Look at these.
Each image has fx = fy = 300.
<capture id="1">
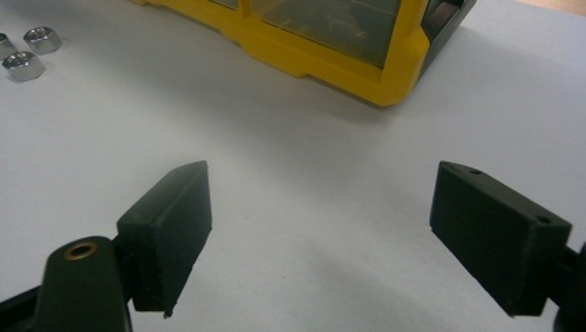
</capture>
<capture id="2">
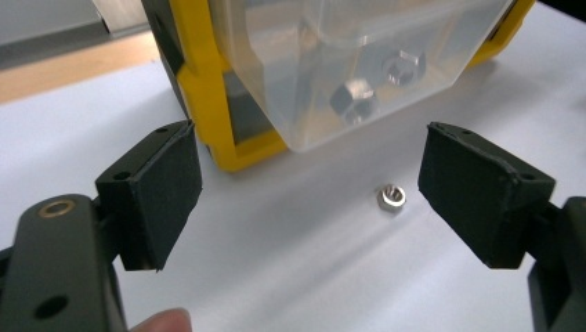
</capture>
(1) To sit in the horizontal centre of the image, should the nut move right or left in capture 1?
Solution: right
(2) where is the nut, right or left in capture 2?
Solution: right
